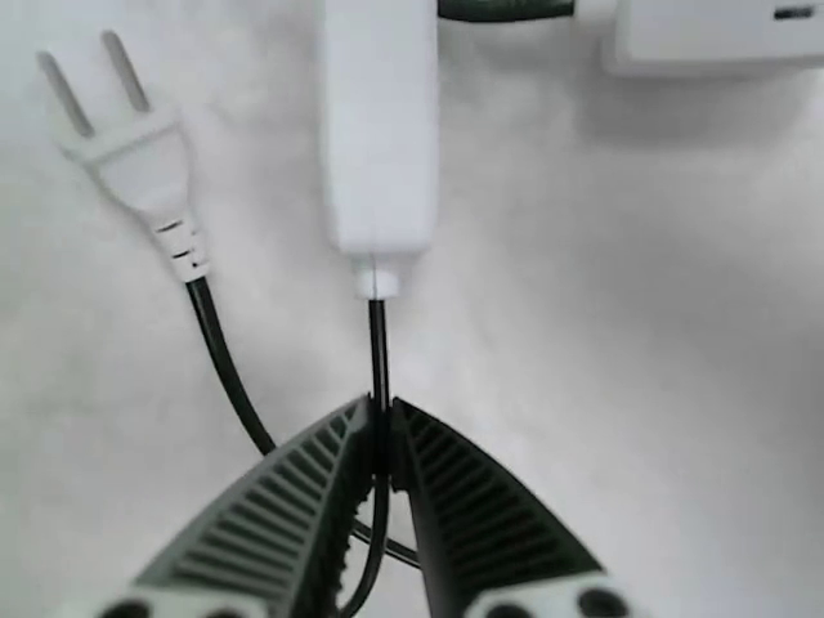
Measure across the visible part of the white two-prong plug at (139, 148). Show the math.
Real size: about 2.8 cm
Edges: (96, 184), (179, 117)
Size in the image = sqrt((179 - 96)^2 + (184 - 117)^2) = 107 px
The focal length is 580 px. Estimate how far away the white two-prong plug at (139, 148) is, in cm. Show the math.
Depth = focal length * real size / size in the image = 580 * 2.8 / 107 = 15.2 cm
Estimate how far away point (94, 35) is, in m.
0.135
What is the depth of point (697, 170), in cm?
13.6
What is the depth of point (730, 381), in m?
0.152
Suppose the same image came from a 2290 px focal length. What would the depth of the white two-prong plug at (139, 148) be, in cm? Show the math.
Depth = focal length * real size / size in the image = 2290 * 2.8 / 107 = 59.9 cm
